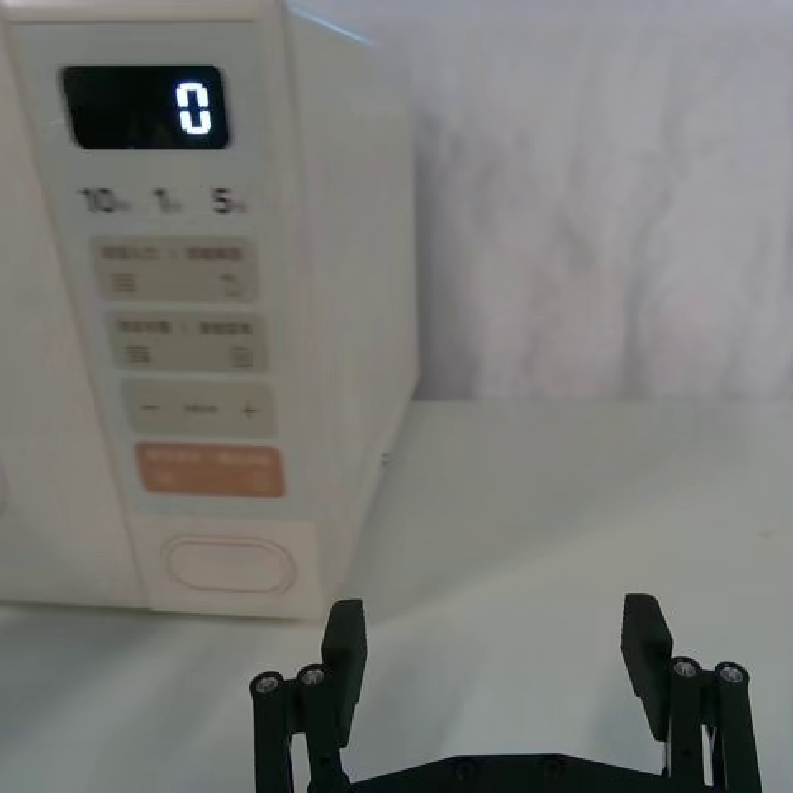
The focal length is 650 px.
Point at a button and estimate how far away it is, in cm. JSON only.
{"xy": [232, 564], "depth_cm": 27.2}
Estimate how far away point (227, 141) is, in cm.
20.4
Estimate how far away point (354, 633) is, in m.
0.160
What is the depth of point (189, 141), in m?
0.204
